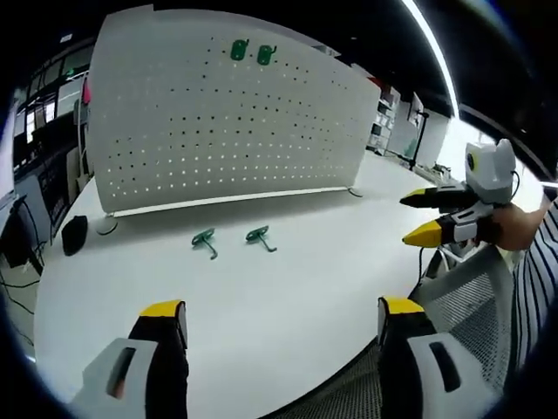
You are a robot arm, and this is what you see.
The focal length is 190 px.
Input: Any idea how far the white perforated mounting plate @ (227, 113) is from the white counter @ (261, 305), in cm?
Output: My estimate is 31.7 cm.
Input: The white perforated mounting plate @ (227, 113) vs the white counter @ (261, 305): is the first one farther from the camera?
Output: Yes.
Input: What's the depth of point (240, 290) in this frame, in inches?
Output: That's 8.8 in.
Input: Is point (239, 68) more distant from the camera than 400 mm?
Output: No.
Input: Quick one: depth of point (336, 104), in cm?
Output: Somewhere near 38.5 cm.
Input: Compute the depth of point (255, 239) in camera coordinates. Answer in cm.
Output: About 31.1 cm.
